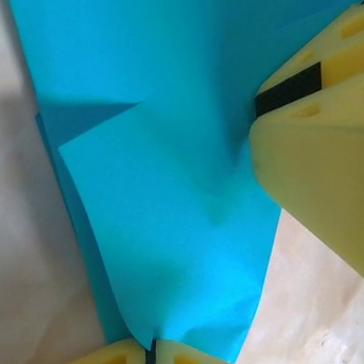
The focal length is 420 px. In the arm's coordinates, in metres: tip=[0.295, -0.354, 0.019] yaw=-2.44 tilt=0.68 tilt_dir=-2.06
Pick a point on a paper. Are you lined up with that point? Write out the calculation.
Paper: pixel (166, 120)
Where the gripper would land if lowered vertically: (142, 354)
Gap right in the picture ≈ 0.004 m
Gap up in the picture ≈ 0.053 m
Picture right, in the arm's axes = (cos(yaw), sin(yaw)) = (cos(-2.44), sin(-2.44)) = (-0.764, -0.645)
Picture up, in the arm's axes = (-sin(yaw), cos(yaw)) = (0.645, -0.764)
Move = gap right × picture right + gap up × picture up = 0.004 × (-0.764, -0.645) + 0.053 × (0.645, -0.764) = (0.031, -0.043) m
Goal = tip + move = (0.295, -0.354) + (0.031, -0.043) = (0.326, -0.397) m
Distance to move = √(0.031² + (-0.043)²) = 0.053 m
Lined up (within 0.02 m)? 0.053 ≥ 0.02, so no
